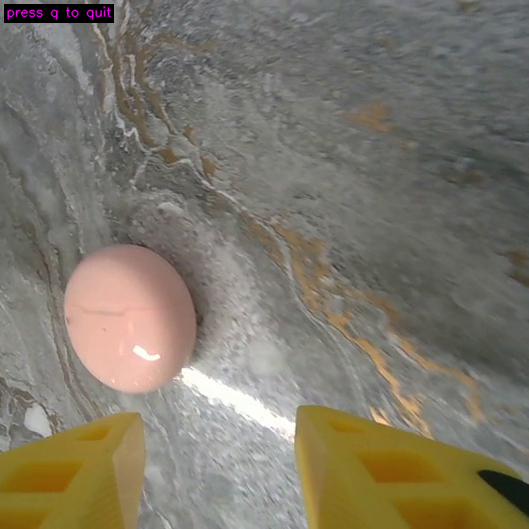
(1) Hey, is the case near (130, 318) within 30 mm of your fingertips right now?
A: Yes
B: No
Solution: B
